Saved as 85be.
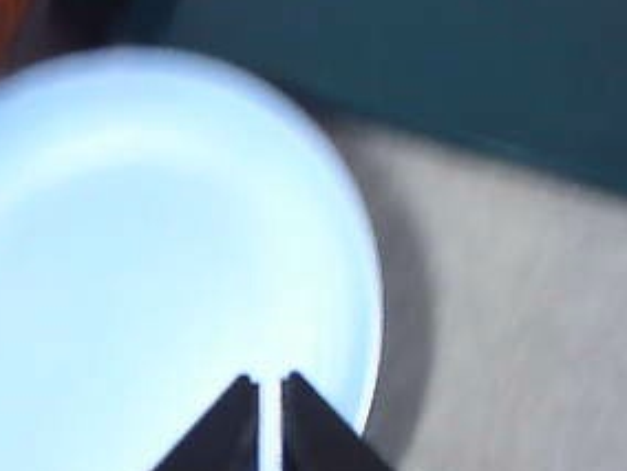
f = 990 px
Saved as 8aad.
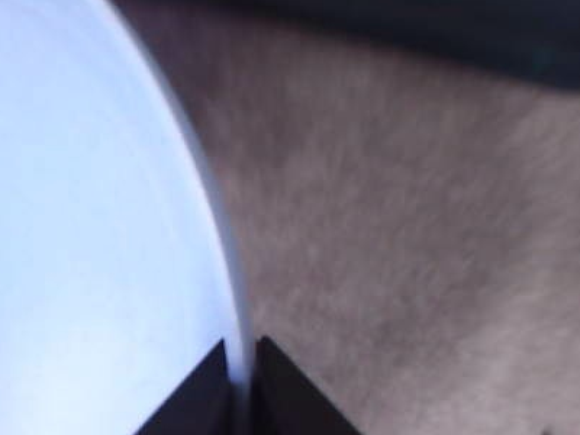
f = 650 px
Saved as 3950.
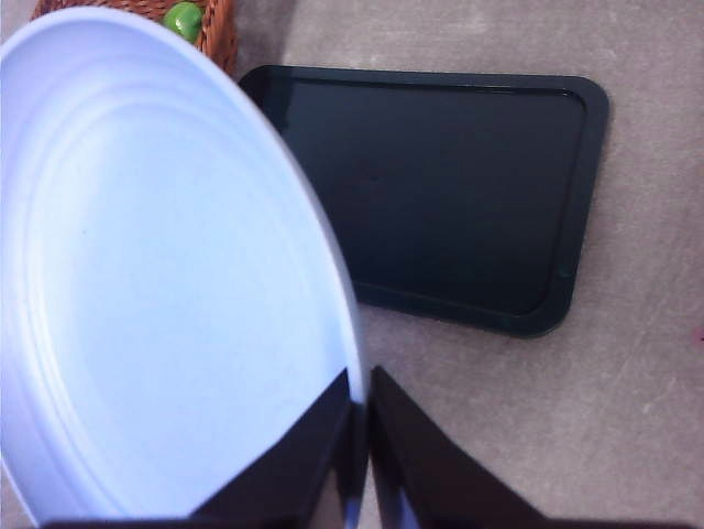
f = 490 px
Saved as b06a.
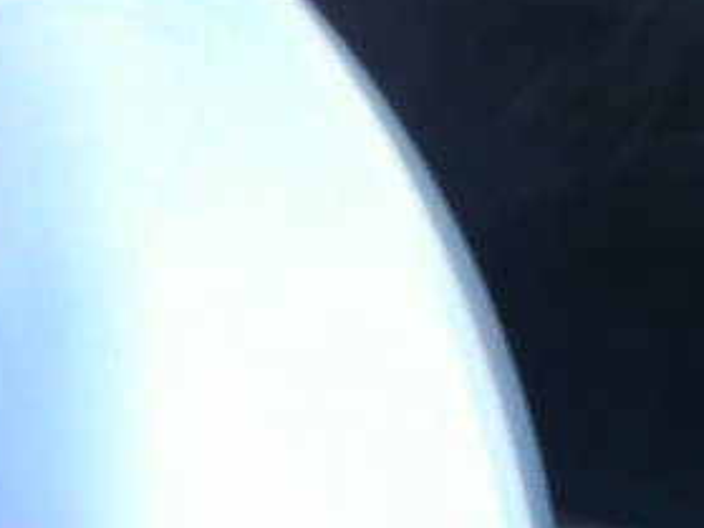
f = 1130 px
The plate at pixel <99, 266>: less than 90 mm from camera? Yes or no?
no
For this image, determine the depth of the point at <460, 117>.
approximately 239 mm
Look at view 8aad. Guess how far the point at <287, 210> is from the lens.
approximately 234 mm
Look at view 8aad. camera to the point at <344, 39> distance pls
approximately 231 mm
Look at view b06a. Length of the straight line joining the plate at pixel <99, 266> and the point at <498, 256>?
approximately 84 mm
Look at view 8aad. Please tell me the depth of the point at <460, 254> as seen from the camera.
approximately 220 mm
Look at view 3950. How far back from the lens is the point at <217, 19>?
approximately 340 mm
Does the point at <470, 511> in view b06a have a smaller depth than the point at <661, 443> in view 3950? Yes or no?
yes
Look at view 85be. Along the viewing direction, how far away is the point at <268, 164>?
approximately 328 mm
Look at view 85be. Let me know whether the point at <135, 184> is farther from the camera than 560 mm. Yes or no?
no
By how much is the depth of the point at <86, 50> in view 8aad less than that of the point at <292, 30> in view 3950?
265 mm
